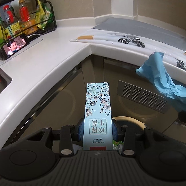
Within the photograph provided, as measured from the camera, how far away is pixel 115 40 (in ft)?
0.973

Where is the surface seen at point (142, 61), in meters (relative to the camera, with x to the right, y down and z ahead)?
(0.135, -0.089, 0.268)

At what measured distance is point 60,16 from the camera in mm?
538

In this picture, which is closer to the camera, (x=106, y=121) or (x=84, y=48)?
(x=106, y=121)

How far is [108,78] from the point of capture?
1.368ft

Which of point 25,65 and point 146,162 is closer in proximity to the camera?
point 146,162

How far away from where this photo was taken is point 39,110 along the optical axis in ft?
0.814

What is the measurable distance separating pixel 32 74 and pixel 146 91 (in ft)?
1.220

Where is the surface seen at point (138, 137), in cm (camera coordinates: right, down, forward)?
(4.0, 4.0, 8.3)

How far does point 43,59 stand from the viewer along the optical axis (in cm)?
29.5

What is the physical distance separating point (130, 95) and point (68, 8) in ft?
1.927

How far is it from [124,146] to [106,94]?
0.386 feet

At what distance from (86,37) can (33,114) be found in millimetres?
290

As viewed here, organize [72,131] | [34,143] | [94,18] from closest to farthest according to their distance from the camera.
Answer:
[34,143], [72,131], [94,18]

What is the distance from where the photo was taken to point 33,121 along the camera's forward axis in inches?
9.36

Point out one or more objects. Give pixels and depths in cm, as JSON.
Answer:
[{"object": "white desk", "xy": [33, 68], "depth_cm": 26.7}, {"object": "pale blue carton", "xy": [97, 113], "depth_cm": 15.3}, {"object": "wrapper", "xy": [167, 84], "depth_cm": 14.8}, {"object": "round cream-rimmed bin", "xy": [129, 120], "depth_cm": 48.7}]

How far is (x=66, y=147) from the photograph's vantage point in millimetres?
65

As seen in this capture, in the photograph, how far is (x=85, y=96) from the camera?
1.455 feet
